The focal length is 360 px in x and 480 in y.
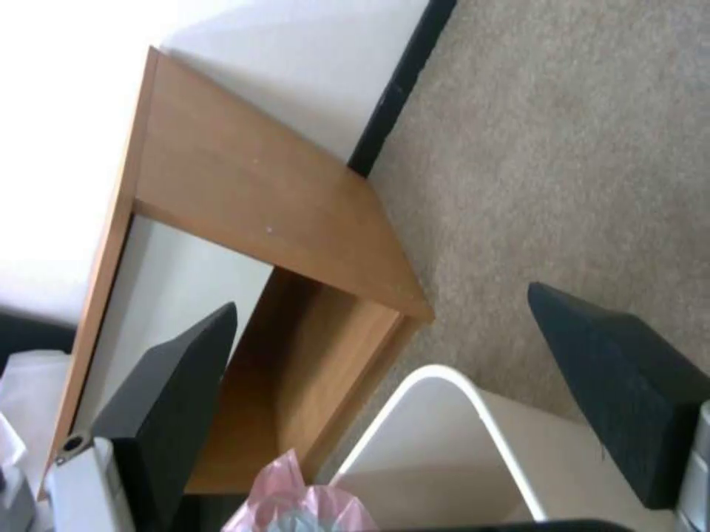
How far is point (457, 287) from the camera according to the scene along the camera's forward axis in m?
0.58

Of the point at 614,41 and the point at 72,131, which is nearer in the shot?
the point at 614,41

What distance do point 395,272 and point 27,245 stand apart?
2.168ft

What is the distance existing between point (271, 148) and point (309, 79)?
0.521 feet

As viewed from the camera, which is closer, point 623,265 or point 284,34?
point 623,265

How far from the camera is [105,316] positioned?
1.218 feet

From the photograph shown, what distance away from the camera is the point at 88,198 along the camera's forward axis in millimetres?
641

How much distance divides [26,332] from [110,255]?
0.56 m

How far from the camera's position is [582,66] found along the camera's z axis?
501 mm

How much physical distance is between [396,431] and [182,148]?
348 mm

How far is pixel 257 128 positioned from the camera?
61.2 cm

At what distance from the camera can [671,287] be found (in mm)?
384

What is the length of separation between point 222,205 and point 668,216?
1.642 ft

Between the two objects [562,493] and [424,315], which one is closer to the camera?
[562,493]

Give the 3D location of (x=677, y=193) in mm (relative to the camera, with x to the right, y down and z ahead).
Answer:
(356, -62, 395)

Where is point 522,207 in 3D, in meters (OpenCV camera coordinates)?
(0.243, -0.066, 0.523)

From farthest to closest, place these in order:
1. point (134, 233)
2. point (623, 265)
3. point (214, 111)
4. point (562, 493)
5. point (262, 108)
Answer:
1. point (262, 108)
2. point (214, 111)
3. point (623, 265)
4. point (134, 233)
5. point (562, 493)

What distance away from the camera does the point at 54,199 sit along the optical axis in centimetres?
62.1

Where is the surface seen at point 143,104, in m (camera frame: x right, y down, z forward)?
(-0.259, -0.149, 0.435)

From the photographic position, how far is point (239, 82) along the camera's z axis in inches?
25.21

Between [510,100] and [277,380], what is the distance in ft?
2.02

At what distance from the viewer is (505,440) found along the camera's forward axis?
0.19 metres

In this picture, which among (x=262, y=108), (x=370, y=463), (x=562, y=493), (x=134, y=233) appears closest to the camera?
(x=562, y=493)
